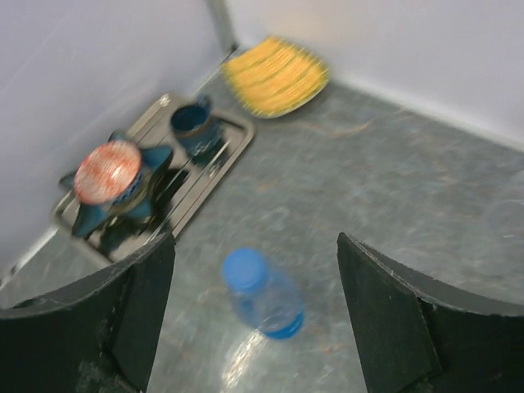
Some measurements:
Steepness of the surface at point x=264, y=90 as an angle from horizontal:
12 deg
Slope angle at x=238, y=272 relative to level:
3 deg
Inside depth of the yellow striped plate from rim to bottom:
2.4 centimetres
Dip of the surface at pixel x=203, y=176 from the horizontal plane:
3 deg
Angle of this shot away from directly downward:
31 deg
